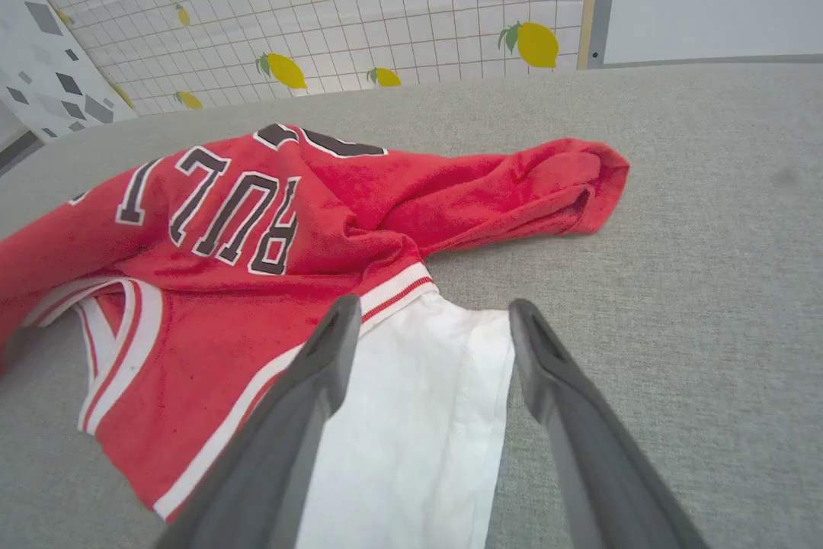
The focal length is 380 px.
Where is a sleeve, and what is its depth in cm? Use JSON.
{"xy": [462, 203], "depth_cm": 20.7}
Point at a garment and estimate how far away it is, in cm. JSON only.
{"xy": [202, 256], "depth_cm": 21.8}
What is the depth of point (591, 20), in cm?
70.2
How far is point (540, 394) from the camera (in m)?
0.086
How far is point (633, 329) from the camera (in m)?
0.168
